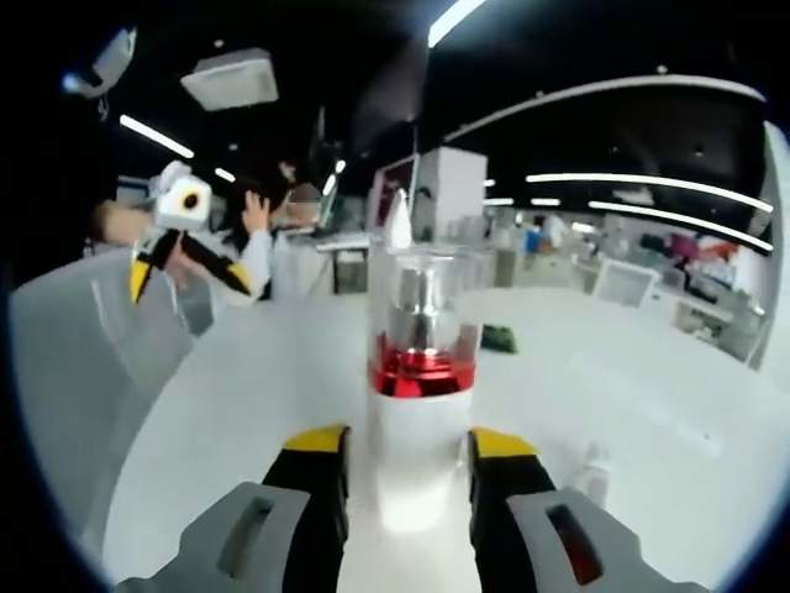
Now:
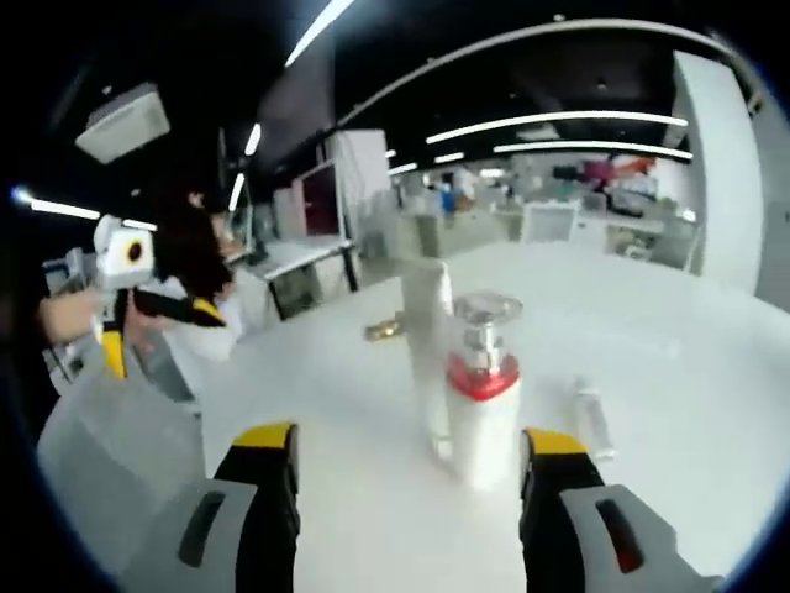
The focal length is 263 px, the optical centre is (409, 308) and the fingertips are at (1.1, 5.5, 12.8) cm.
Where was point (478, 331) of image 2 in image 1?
[416, 278]
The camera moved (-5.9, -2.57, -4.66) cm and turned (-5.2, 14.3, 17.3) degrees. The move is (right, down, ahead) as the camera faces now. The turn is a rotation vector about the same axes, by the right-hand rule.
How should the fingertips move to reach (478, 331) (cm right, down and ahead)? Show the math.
Same point in image 1: (416, 278)
Lens distortion: small
Without the rotation = (416, 278) rotated by (5.2, -14.3, -17.3) degrees = (336, 262)
Parallax in x = 336 − 478 = -142 px
Pixels from centre = 336 − 409 = -73 px
Depth = (focal length × move right − pixels from centre × move ahead) / parallax = (263 × (-5.9) − (-73) × (-4.66)) / (-142) = (-1551.7 − 340.18) / (-142) = -1891.88 / (-142) = 13.3 cm
Right of the camera = (x − centre x) × depth / focal length = (478 − 409) × 13.3 / 263 = 3.5 cm
Down from the camera = (y − centre y) × depth / focal length = (331 − 308) × 13.3 / 263 = 1.2 cm
From the fingertips = (right, down, depth) − fingertips = (3.5, 1.2, 13.3) − (1.1, 5.5, 12.8) = (2.4, -4.3, 0.5) cm
Would the fingertips close on that exact spot? no
